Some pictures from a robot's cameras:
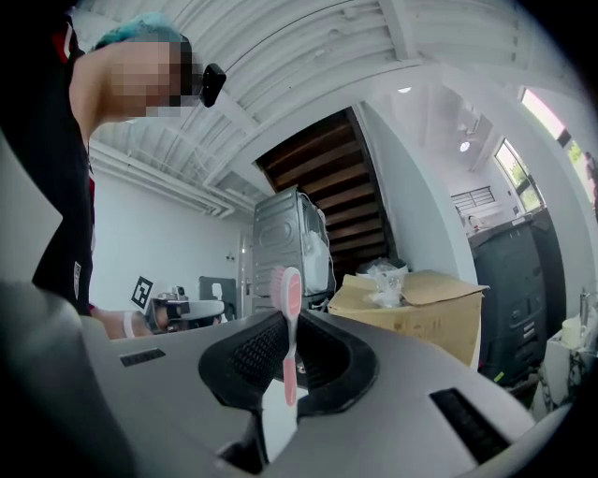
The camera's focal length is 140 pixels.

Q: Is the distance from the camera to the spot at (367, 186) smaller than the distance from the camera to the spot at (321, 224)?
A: No.
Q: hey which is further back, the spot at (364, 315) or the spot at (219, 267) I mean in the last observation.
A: The spot at (219, 267).
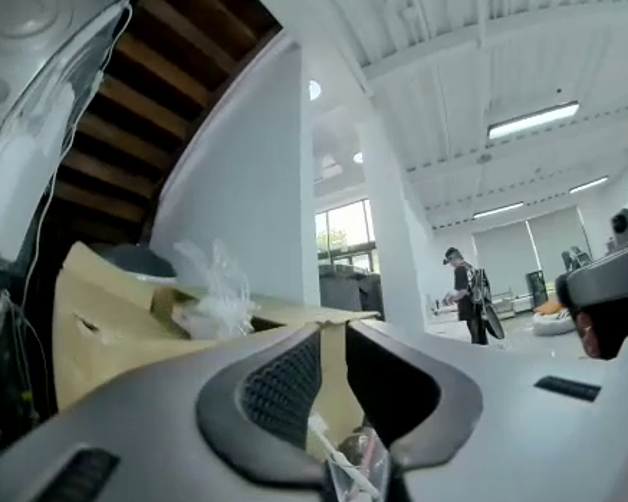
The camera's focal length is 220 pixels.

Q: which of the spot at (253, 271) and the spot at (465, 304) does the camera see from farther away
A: The spot at (465, 304).
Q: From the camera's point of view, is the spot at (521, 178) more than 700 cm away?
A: No.
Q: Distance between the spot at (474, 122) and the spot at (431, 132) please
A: Around 55 cm.
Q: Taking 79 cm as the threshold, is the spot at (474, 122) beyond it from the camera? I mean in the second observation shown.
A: Yes.
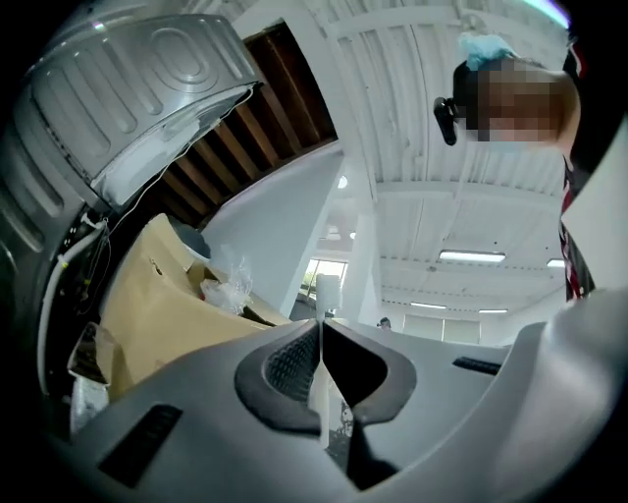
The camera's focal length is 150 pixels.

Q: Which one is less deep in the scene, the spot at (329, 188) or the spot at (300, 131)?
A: The spot at (329, 188).
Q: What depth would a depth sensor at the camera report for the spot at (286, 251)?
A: Around 89 cm.
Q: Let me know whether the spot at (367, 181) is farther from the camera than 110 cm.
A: Yes.
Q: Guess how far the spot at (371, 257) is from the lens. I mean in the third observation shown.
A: Around 166 cm.
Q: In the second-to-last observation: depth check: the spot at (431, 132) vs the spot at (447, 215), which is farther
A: The spot at (447, 215).
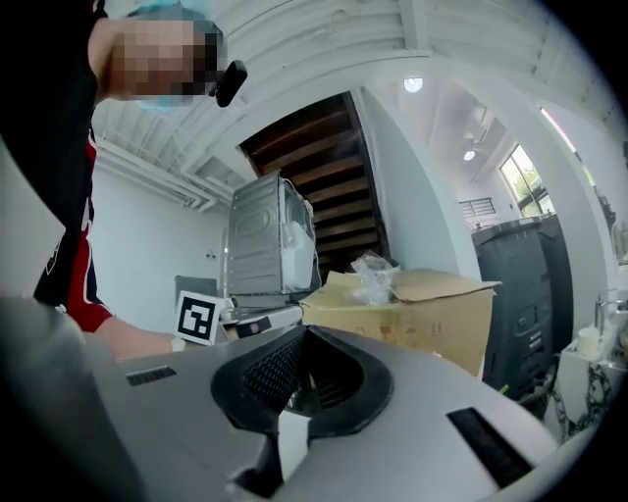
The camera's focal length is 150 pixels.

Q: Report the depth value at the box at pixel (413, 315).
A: Around 28 cm.
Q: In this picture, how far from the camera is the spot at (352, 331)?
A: Around 34 cm.
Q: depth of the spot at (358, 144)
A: Around 130 cm.
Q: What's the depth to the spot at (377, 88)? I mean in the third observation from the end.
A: Around 145 cm.
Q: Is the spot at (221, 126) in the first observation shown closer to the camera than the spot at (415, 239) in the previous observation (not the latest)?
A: Yes.
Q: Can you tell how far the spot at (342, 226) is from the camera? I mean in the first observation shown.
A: Around 214 cm.
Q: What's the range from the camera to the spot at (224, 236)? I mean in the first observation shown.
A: Around 244 cm.
